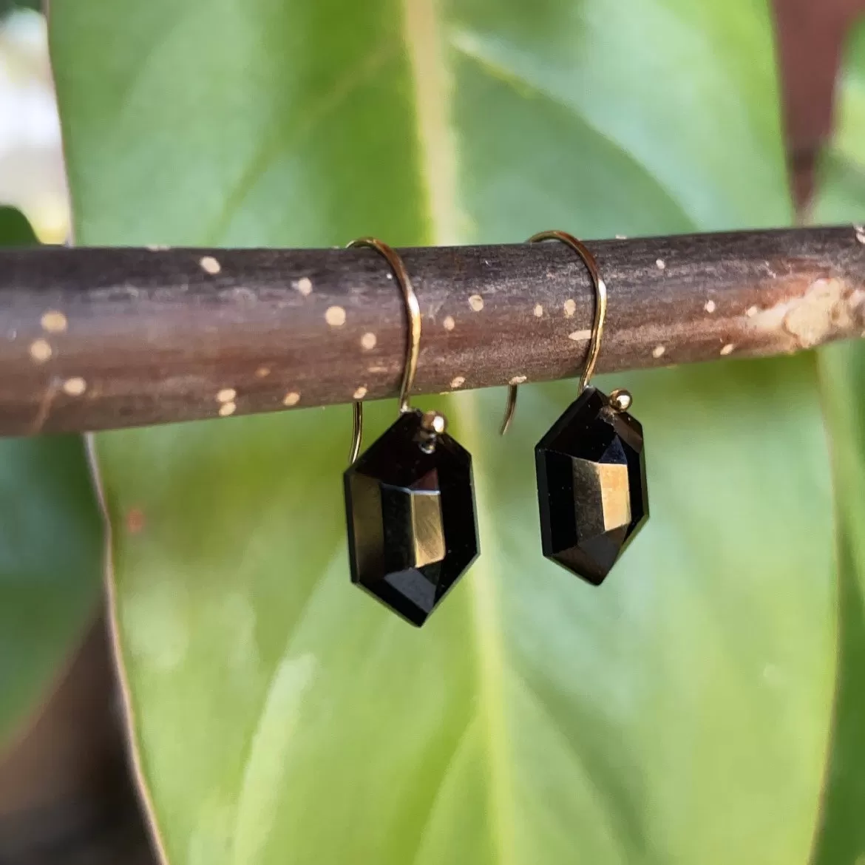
Input: Roughly how far is the black gemstone earring at [408, 493] from the gold ear wire at [409, 347] in the actual scene in millimetres? No need to be exact.
Output: 12 millimetres
Input: The gold ear wire at [409, 347] and the surface at [662, 575]: which one is nearer to the camera?
a) the gold ear wire at [409, 347]
b) the surface at [662, 575]
Output: a) the gold ear wire at [409, 347]
Input: how far the surface at [662, 575] from the surface at [404, 497]
a) 45 millimetres
b) 15 millimetres
c) 26 millimetres
Output: a) 45 millimetres
Input: Find the depth of the surface at [159, 615].
a) 116 millimetres
b) 73 millimetres
Output: a) 116 millimetres
Input: How far away does the black gemstone earring at [408, 493] sit from the point where this was shot?
a) 453 millimetres
b) 210 millimetres
c) 45 millimetres
d) 98 millimetres
Output: d) 98 millimetres
Input: What's the distance to the surface at [75, 527] from the camera position?
a) 127 millimetres
b) 29 millimetres
c) 60 millimetres
d) 14 millimetres
Output: a) 127 millimetres
Input: Work out how far the surface at [159, 615] is from the surface at [75, 527].
a) 18 millimetres
b) 29 millimetres
Output: a) 18 millimetres
Input: The surface at [404, 497] is less than 50 millimetres from camera, true?
a) No
b) Yes
Output: a) No
